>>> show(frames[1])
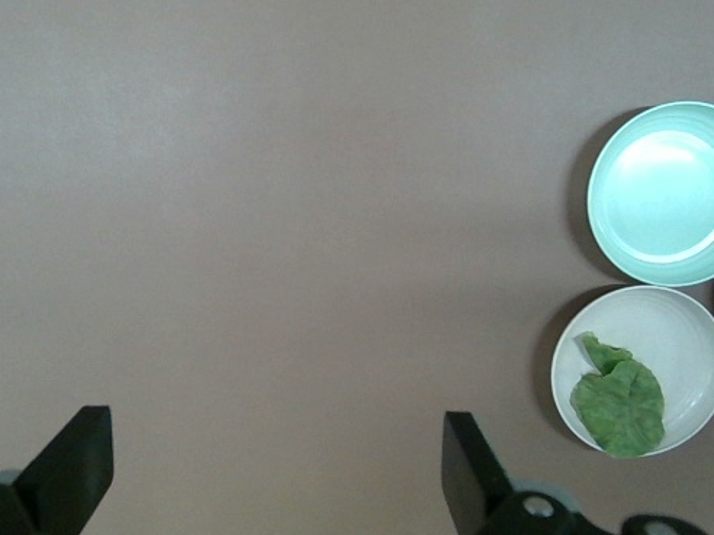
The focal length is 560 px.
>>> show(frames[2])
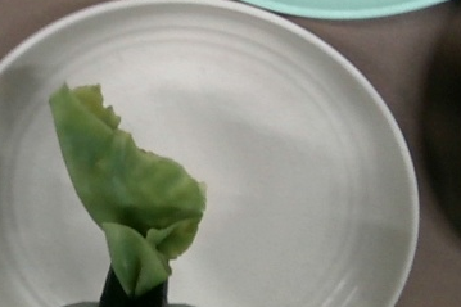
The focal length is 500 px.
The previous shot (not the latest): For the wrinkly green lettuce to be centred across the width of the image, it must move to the left.
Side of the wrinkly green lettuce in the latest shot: left.
